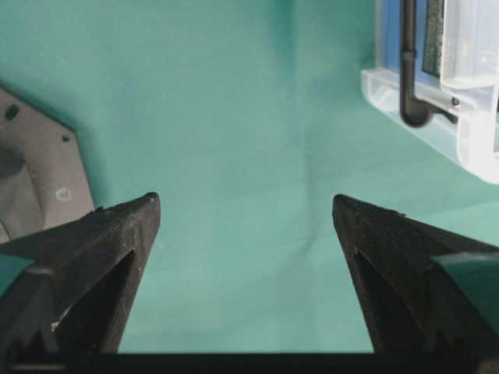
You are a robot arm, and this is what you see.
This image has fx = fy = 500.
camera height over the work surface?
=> 39.3 cm
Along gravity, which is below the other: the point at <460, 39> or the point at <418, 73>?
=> The point at <418, 73>
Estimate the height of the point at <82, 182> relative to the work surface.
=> 1.5 cm
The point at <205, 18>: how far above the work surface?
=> 0.0 cm
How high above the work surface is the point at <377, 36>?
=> 0.0 cm
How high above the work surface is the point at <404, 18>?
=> 9.6 cm
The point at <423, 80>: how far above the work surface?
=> 9.1 cm
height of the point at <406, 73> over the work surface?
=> 10.0 cm
